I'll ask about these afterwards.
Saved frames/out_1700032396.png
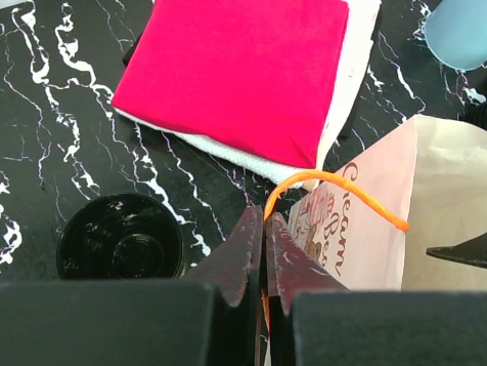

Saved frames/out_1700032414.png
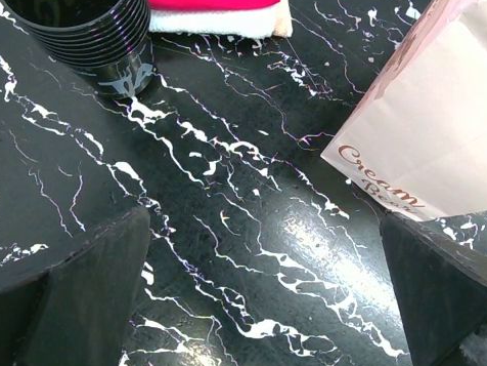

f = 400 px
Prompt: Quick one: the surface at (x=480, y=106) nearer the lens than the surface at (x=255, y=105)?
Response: Yes

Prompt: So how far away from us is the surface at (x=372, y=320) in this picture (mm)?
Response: 357

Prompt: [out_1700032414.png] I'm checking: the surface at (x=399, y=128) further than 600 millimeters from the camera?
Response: No

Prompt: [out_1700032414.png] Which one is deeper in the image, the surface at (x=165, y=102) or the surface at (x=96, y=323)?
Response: surface at (x=165, y=102)

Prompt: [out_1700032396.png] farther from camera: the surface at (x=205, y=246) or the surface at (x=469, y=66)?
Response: surface at (x=469, y=66)

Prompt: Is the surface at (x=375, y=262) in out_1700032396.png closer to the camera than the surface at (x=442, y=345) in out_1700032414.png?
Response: No

